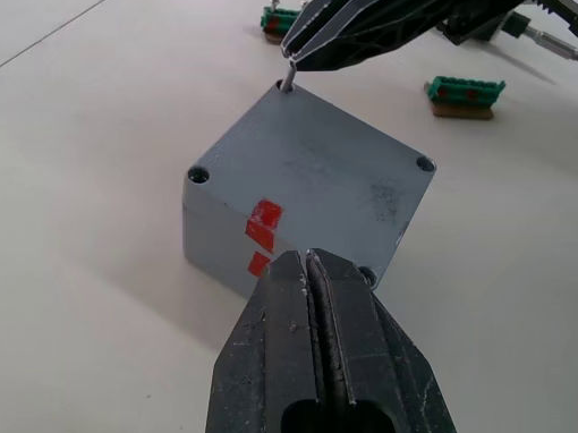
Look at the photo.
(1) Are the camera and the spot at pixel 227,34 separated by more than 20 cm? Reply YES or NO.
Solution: YES
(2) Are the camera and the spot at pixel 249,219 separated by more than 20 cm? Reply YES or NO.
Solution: NO
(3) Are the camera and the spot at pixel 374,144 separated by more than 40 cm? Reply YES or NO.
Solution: NO
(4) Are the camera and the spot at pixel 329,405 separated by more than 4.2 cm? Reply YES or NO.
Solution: YES
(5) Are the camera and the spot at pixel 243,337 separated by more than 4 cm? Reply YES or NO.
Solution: YES
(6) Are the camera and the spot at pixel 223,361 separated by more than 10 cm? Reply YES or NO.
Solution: NO
